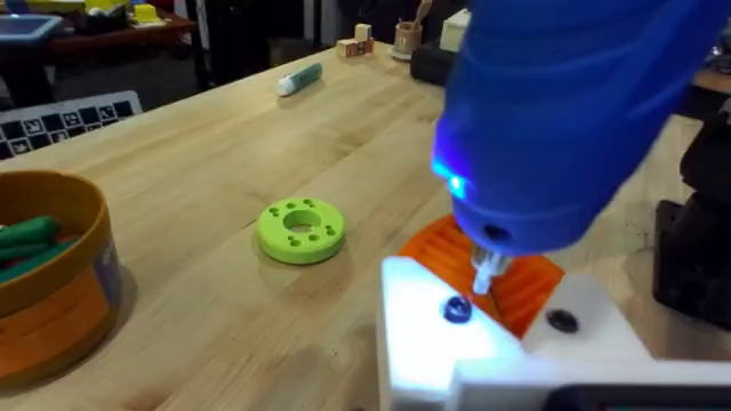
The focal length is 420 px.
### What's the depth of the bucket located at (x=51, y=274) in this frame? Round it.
25 cm

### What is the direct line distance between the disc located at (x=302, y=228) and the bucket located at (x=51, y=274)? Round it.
22 cm

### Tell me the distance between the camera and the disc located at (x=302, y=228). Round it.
44 cm

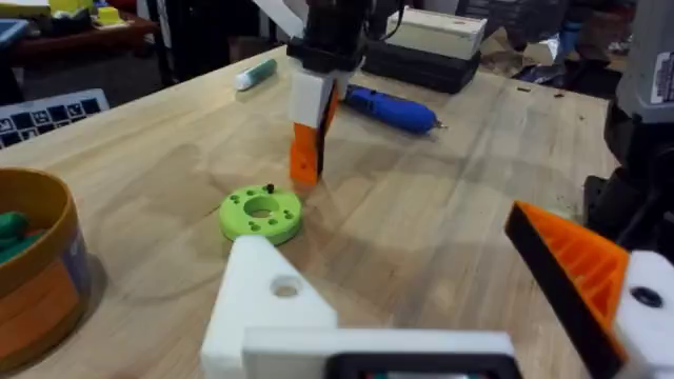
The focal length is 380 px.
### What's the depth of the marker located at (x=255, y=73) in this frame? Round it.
74 cm

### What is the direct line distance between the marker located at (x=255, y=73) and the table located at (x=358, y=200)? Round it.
40 cm

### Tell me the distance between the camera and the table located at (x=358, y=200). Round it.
47 cm

